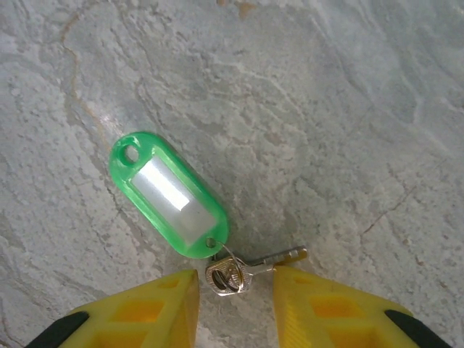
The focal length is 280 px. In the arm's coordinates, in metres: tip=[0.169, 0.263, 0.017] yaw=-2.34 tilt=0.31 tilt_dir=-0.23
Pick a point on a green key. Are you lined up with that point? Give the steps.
Green key: pixel (170, 195)
Where the gripper would land: (237, 276)
Gap right in the picture ≈ -0.021 m
Gap up in the picture ≈ 0.028 m
Picture right, in the arm's axes = (cos(yaw), sin(yaw)) = (cos(-2.34), sin(-2.34)) = (-0.696, -0.718)
Picture up, in the arm's axes = (-sin(yaw), cos(yaw)) = (0.718, -0.696)
Move = gap right × picture right + gap up × picture up = -0.021 × (-0.696, -0.718) + 0.028 × (0.718, -0.696) = (0.035, -0.004) m
New position = tip + move = (0.169, 0.263) + (0.035, -0.004) = (0.204, 0.259) m
Distance to move = √(0.035² + (-0.004)²) = 0.035 m
Lined up (within 0.02 m)? 0.035 ≥ 0.02, so no
